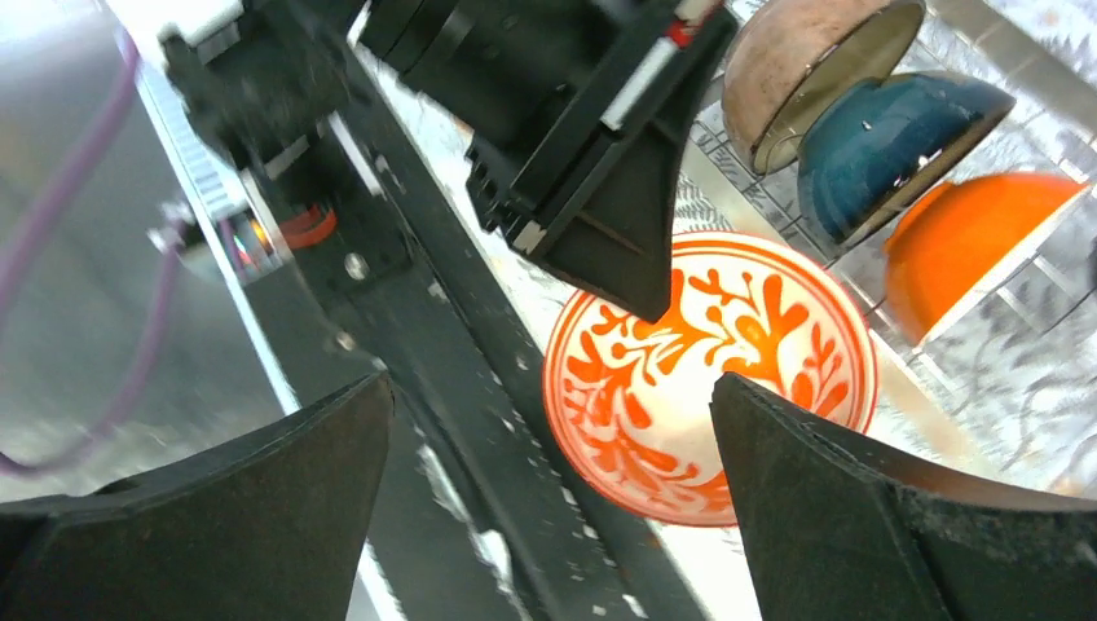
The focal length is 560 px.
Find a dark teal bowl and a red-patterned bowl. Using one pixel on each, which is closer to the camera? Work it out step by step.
Dark teal bowl: pixel (889, 139), depth ≈ 29.3 cm
Red-patterned bowl: pixel (763, 322), depth ≈ 23.2 cm
Comparison: 23.2 < 29.3
Closer: red-patterned bowl
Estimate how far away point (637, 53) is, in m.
0.156
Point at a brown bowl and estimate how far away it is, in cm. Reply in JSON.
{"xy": [813, 45], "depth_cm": 29.7}
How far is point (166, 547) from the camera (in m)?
0.064
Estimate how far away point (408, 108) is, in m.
0.457
